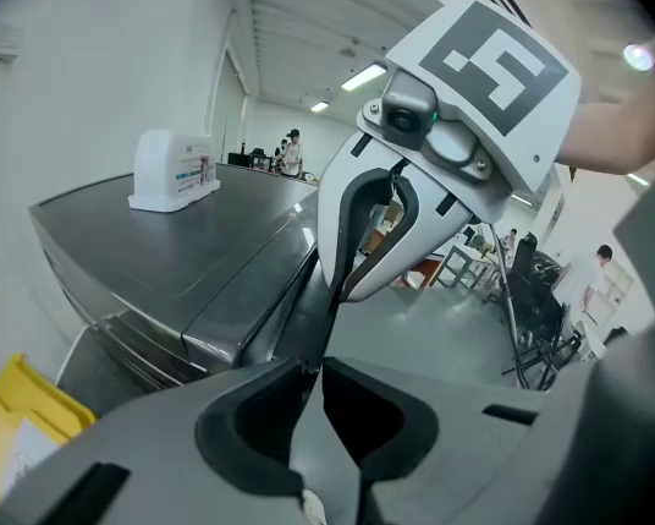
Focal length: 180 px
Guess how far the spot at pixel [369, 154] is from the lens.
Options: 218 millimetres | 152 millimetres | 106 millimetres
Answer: 106 millimetres
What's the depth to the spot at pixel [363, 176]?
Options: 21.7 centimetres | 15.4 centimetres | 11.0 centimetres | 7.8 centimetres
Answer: 11.0 centimetres
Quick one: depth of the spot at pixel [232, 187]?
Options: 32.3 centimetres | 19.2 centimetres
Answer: 32.3 centimetres
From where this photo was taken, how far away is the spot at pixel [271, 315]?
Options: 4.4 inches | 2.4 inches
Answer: 4.4 inches
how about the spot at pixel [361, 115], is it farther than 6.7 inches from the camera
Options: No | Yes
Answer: No
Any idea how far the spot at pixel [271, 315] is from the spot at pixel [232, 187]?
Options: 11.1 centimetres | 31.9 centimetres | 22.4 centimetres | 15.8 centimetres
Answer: 31.9 centimetres
